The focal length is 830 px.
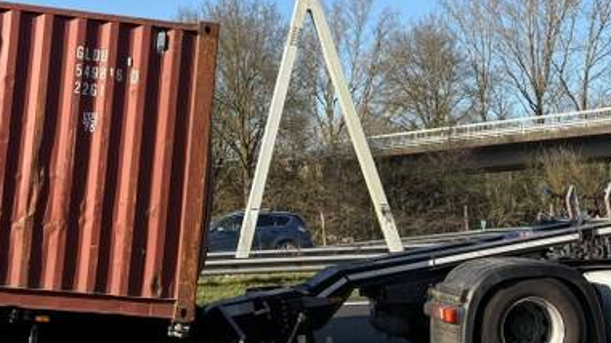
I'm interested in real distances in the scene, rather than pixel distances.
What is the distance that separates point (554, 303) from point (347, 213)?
95.5 feet

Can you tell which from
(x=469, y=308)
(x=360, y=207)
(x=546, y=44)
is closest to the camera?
(x=469, y=308)

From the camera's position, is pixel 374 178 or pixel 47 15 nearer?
pixel 47 15

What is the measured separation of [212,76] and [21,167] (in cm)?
154

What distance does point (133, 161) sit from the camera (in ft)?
19.4

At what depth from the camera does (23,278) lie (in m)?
5.66

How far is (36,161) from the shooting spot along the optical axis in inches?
224

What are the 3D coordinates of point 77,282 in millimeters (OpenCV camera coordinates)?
(-1625, 801, 5779)

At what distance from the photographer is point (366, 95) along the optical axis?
157 ft

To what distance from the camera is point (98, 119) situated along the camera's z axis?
585cm

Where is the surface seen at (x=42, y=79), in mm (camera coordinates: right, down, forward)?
(-1881, -662, 5736)

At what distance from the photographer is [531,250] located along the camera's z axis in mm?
7804

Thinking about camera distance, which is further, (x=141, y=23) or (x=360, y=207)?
(x=360, y=207)

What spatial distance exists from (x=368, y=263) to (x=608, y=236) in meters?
2.29

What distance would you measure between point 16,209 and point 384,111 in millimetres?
43110

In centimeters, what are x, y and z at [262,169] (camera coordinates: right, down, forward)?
(-97, -5, 1829)

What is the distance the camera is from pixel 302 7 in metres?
18.9

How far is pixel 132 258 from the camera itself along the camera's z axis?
589cm

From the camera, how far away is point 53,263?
18.8 ft

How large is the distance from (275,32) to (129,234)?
34.4m

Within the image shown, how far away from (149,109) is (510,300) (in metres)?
3.25

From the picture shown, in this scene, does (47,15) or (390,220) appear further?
(390,220)

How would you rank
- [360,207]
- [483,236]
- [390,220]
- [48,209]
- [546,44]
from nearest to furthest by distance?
[48,209] < [483,236] < [390,220] < [360,207] < [546,44]
